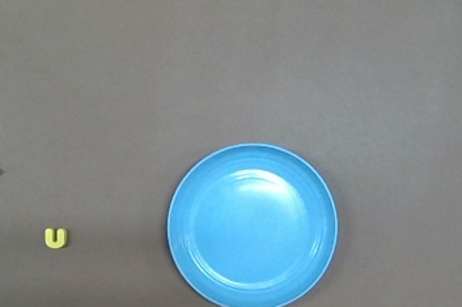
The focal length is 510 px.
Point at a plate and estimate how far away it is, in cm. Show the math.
Pixel: (251, 227)
Edge pixels: (168, 227), (337, 227)
Size in the image = 337 - 168 = 169 px
Actual size ≈ 19.6 cm
Depth = focal length × actual size / size in the image = 510 × 19.6 / 169 = 59.1 cm
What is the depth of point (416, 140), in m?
0.593
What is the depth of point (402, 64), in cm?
58.3
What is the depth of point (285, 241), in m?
0.605
